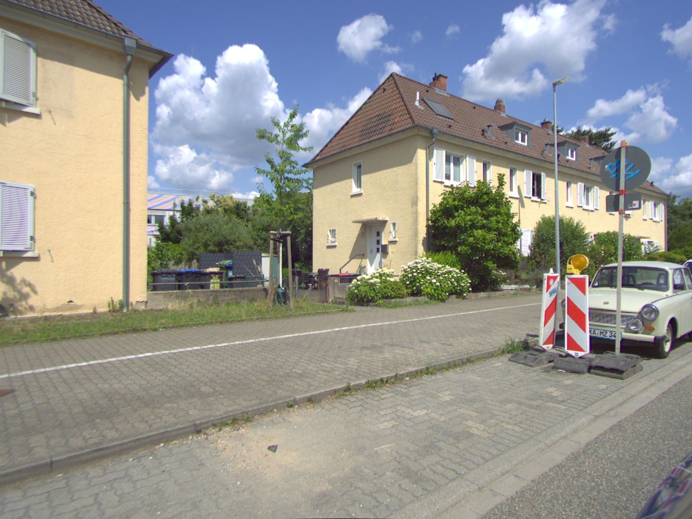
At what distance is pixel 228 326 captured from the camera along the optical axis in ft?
27.0

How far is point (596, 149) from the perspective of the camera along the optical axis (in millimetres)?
32696

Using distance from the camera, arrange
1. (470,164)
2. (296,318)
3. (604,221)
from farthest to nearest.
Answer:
(604,221), (470,164), (296,318)

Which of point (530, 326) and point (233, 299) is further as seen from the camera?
point (233, 299)

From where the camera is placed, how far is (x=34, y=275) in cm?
902

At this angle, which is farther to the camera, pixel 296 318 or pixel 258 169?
pixel 258 169

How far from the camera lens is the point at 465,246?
1486 cm

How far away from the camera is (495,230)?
14.6 metres

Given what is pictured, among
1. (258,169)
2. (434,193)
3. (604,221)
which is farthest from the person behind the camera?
(604,221)

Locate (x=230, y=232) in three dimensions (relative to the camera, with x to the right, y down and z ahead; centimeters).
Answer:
(-685, -153, 2545)

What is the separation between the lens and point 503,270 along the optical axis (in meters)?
17.8

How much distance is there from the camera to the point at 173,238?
4079 centimetres

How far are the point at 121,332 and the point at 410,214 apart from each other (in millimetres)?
12025

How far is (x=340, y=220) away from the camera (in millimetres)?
20990

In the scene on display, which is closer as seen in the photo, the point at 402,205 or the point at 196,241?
the point at 402,205

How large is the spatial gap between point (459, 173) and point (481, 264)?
510cm

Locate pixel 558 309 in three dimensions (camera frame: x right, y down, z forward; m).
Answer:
(3.22, 0.73, 6.53)

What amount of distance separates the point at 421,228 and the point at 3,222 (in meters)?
12.9

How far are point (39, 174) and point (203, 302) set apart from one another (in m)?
4.56

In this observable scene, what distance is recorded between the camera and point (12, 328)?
24.5 ft

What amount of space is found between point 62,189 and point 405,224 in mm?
11792

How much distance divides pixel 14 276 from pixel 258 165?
584 centimetres

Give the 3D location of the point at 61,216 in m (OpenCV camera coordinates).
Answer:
(-6.20, -0.91, 9.34)
